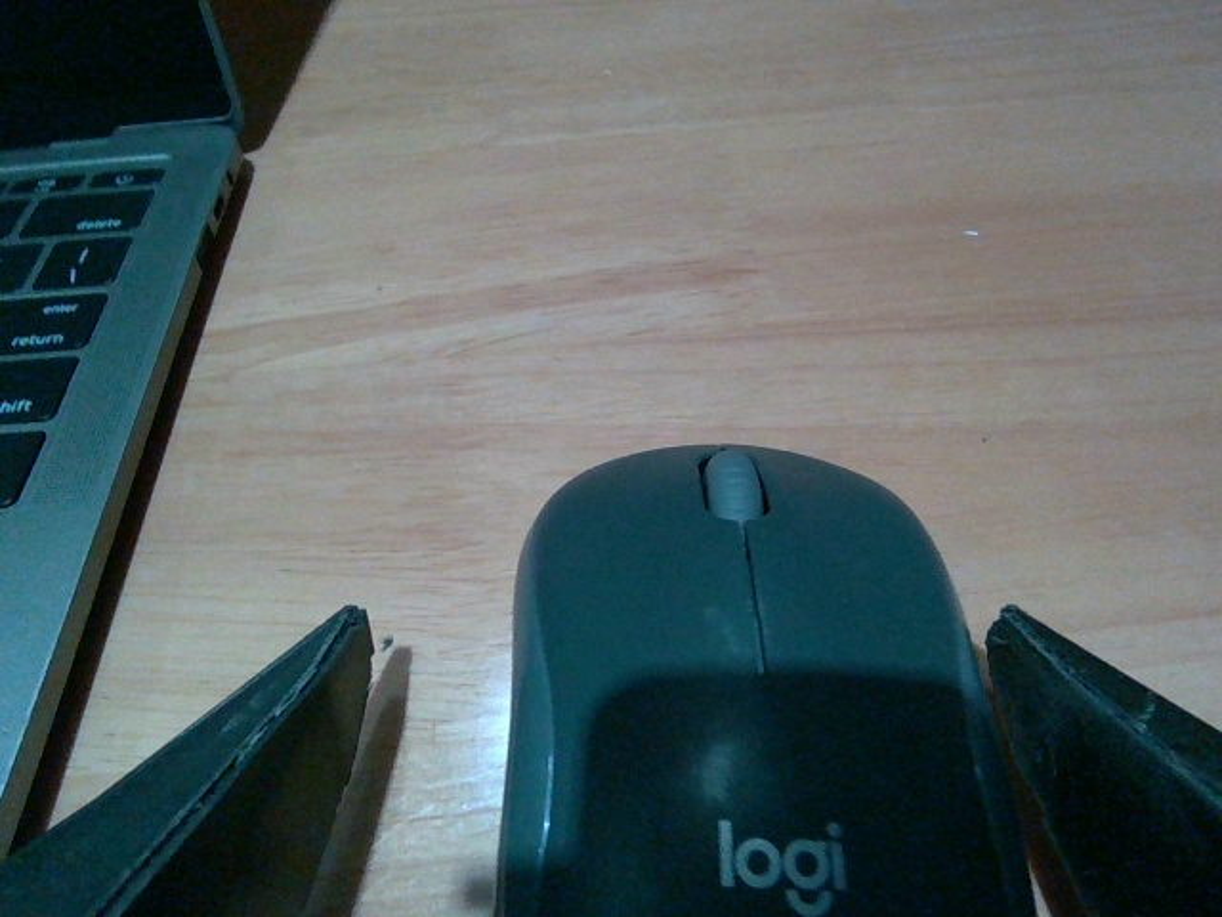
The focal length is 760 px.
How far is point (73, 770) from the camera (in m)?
0.109
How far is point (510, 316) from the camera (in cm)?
16.7
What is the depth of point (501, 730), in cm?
11.2
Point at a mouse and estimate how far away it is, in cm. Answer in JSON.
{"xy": [757, 686], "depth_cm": 8.3}
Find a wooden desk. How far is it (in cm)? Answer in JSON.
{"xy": [631, 230], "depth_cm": 18.4}
